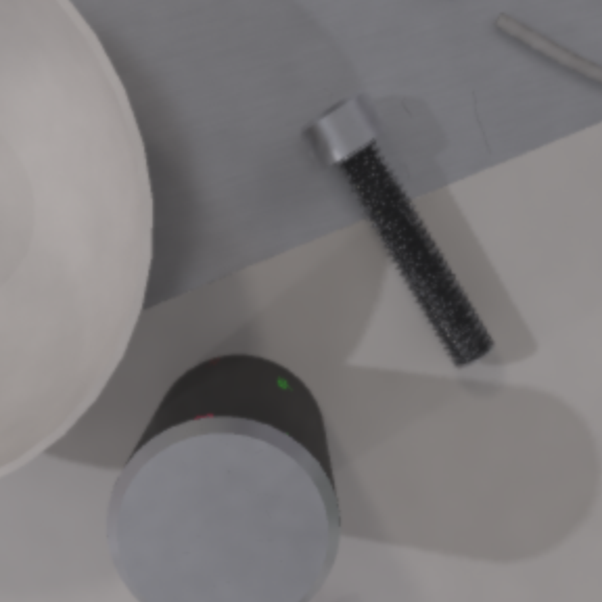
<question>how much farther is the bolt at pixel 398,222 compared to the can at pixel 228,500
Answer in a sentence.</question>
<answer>The range offset of the bolt at pixel 398,222 beyond the can at pixel 228,500 is 7.7 cm.</answer>
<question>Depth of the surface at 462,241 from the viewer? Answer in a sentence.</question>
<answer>The surface at 462,241 lies at roughly 36.3 cm from the camera.</answer>
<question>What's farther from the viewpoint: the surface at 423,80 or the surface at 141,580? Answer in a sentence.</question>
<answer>Seen from the camera, of the surface at 423,80 and the surface at 141,580 the further one is the surface at 423,80.</answer>
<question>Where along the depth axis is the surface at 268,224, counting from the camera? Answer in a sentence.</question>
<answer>Seen from the camera, the surface at 268,224 lies at a depth of 36.2 cm.</answer>
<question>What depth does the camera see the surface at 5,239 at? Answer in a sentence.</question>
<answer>Seen from the camera, the surface at 5,239 lies at a depth of 35.5 cm.</answer>
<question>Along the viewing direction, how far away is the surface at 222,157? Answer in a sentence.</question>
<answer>The camera's distance to the surface at 222,157 comes out to 35.8 cm.</answer>
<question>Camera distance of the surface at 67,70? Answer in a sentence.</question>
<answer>Judging by eye, the surface at 67,70 is 31.7 cm from the camera.</answer>
